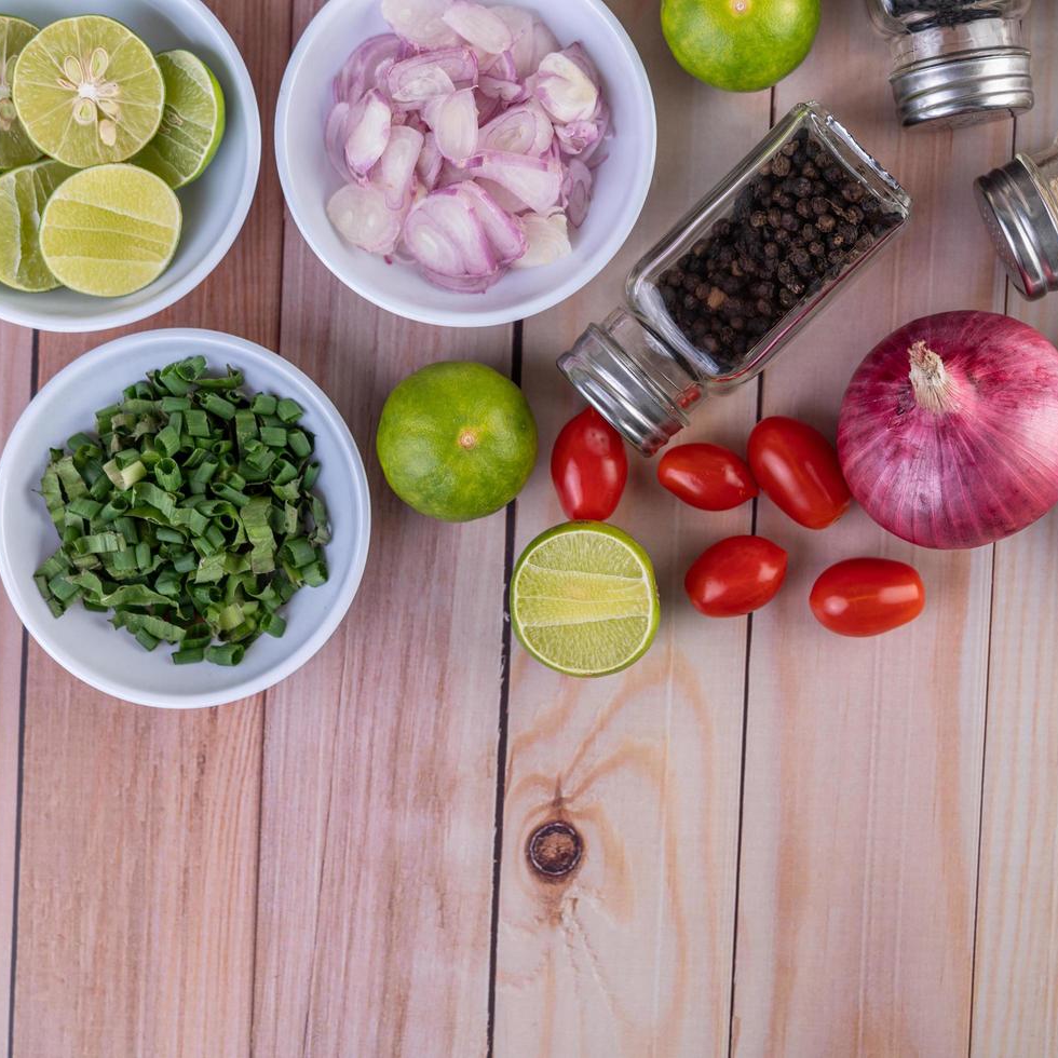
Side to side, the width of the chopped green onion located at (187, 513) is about 7.8 cm.
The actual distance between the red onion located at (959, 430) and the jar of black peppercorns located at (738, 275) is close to 7.4 cm.
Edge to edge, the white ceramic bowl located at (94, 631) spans 10.9 cm.
